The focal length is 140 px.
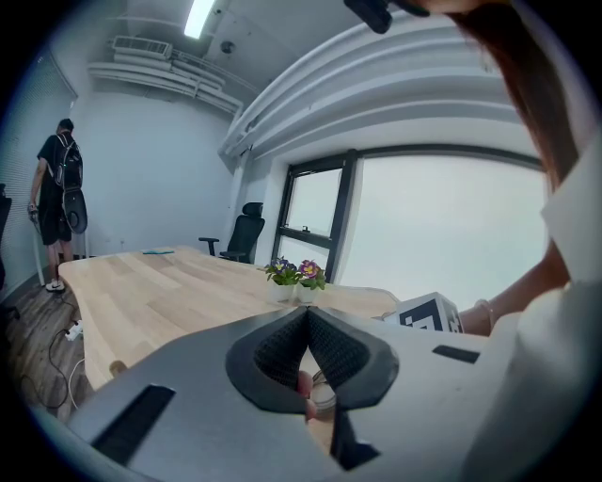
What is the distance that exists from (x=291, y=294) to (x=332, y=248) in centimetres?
82.5

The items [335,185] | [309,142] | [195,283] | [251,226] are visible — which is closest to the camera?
[195,283]

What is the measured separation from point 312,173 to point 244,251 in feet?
3.888

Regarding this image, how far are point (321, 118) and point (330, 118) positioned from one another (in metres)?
0.101

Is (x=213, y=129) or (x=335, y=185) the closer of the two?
(x=335, y=185)

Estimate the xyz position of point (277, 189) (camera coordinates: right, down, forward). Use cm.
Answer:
(-32.0, -64.6, 174.5)

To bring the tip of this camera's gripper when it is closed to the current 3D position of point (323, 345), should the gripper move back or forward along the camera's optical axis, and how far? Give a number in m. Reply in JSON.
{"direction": "back", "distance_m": 0.029}

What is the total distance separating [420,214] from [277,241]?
5.225 feet

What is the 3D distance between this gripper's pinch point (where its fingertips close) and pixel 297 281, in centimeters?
37.0

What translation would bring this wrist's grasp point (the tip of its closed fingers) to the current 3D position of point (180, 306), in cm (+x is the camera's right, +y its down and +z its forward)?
(-34.3, 12.8, 18.5)

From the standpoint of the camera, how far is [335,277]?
1.266 metres

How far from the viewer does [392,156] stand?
975 mm

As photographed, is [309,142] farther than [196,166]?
No

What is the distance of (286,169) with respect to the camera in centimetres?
176.0

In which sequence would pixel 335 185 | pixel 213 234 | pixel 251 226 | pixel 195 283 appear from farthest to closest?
pixel 213 234 > pixel 251 226 > pixel 335 185 > pixel 195 283

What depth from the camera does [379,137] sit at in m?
0.868

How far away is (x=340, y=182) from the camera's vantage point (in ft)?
4.023

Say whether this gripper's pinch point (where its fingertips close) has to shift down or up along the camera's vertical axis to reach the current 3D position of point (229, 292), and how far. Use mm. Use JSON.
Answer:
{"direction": "down", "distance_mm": 128}

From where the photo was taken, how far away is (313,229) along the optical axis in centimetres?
154.2

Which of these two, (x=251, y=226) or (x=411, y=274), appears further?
(x=251, y=226)

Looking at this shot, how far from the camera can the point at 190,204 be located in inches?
73.90

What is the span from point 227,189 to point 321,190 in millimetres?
1750

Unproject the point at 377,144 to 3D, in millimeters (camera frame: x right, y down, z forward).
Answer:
(617, -791, 963)

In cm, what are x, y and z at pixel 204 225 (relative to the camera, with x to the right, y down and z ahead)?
(-165.3, -24.5, 210.2)

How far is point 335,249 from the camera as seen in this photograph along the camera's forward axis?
1216 millimetres

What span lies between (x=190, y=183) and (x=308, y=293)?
8.117 ft

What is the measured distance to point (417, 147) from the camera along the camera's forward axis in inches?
31.06
